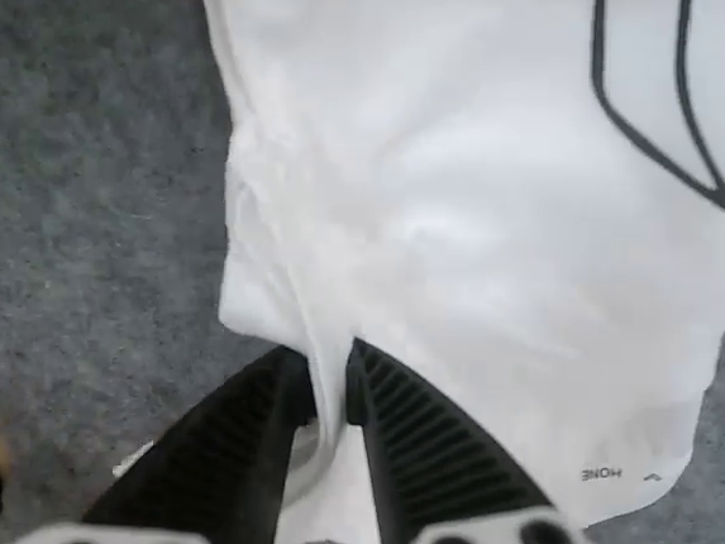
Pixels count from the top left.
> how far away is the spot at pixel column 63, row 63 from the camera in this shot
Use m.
about 0.148 m
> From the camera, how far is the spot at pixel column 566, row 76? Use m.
about 0.152 m
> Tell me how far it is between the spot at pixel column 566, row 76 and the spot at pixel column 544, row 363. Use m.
about 0.084 m
